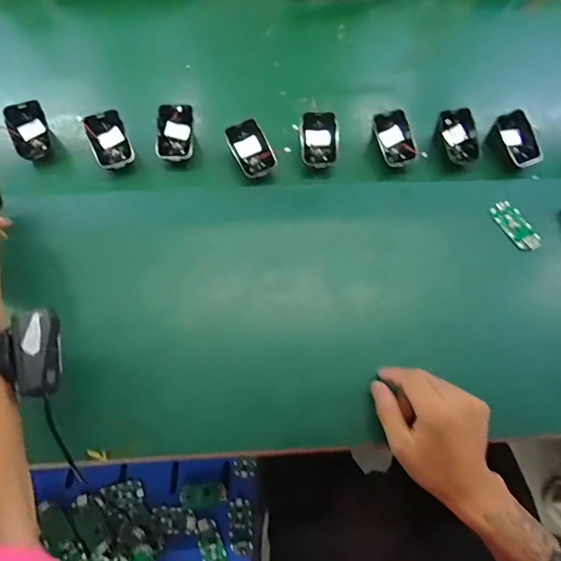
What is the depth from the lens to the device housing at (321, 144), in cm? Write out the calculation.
Edges: (319, 112), (319, 169)
Real size across the line of sight: about 7.1 cm
Size in the image = 169 - 112 = 57 px
Focal length: about 410 px
Distance = focal length * real size / size in the image = 410 * 7.1 / 57 = 51.1 cm
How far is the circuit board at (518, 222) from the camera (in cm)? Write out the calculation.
Edges: (495, 203), (534, 250)
Real size across the line of sight: about 7.2 cm
Size in the image = sqrt((534 - 495)^2 + (250 - 203)^2) = 61 px
Distance = focal length * real size / size in the image = 410 * 7.2 / 61 = 48.4 cm
